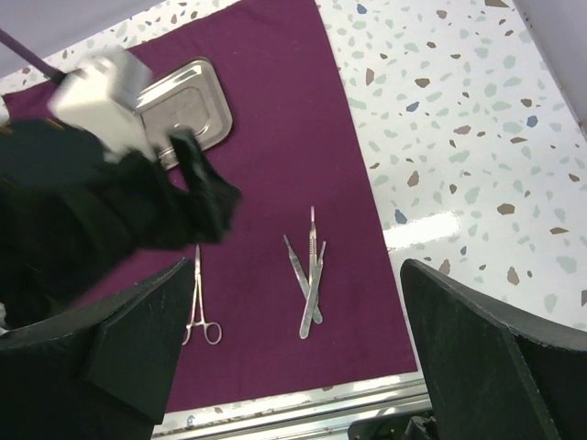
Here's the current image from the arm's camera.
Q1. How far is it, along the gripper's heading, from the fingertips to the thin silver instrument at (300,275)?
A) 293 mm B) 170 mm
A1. B

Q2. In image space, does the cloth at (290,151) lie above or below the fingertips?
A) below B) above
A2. B

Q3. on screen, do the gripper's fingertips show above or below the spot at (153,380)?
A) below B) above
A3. B

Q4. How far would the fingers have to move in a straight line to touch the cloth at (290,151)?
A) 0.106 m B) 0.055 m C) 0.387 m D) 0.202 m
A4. C

